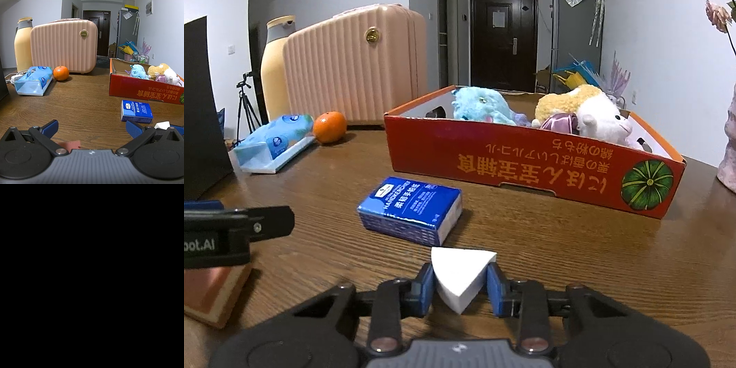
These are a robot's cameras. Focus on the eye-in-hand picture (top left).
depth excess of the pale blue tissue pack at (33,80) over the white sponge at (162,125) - 9.6 centimeters
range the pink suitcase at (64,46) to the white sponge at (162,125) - 42.3 centimeters
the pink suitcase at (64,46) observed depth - 39.5 centimeters
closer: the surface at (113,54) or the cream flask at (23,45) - the cream flask at (23,45)
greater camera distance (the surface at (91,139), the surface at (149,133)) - the surface at (91,139)
